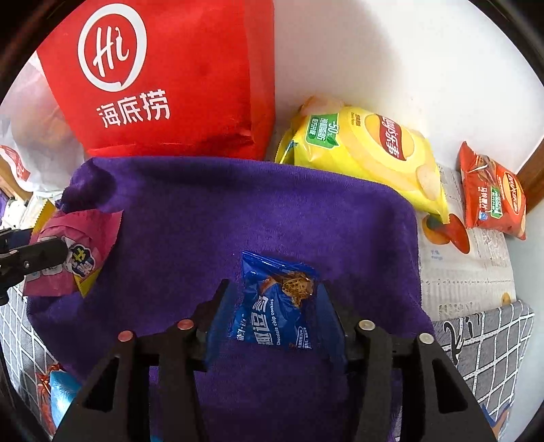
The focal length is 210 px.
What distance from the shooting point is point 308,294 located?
0.431 feet

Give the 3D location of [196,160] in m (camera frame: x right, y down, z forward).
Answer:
(-0.067, -0.060, 0.163)

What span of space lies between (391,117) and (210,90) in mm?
211

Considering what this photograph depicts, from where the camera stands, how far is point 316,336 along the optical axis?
0.121 metres

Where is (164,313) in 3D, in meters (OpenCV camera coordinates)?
(-0.083, 0.061, 0.131)

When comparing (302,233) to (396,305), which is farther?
(302,233)

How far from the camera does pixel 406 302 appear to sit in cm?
11.1

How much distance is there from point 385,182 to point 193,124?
0.164 metres

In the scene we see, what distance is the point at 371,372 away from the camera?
0.164 feet

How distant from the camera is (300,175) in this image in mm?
158

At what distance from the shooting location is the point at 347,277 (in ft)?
0.452

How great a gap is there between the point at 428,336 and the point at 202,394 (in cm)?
13.9

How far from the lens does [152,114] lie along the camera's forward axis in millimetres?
129

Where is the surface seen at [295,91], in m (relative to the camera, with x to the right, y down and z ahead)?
(0.023, -0.159, 0.201)

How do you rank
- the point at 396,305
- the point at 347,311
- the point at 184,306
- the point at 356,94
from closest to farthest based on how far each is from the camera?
the point at 347,311, the point at 396,305, the point at 184,306, the point at 356,94

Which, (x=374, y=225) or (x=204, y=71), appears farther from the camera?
(x=374, y=225)

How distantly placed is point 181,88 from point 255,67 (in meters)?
0.053

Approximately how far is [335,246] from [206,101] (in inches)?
5.47

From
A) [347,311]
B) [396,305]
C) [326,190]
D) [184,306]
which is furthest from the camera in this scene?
[326,190]

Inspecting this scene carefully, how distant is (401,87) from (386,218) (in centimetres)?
16.4

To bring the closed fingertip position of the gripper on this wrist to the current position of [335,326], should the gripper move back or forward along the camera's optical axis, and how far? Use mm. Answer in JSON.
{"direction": "back", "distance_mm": 53}

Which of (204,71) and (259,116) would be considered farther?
(259,116)

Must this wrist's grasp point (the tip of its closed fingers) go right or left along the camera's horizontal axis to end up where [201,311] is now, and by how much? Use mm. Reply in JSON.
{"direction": "left", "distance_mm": 34}

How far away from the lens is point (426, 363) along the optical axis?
1.91 inches

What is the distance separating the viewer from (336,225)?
0.508ft

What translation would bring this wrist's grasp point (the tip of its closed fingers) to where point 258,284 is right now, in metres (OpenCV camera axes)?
(-0.012, -0.002, 0.004)

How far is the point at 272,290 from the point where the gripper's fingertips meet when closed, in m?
0.004
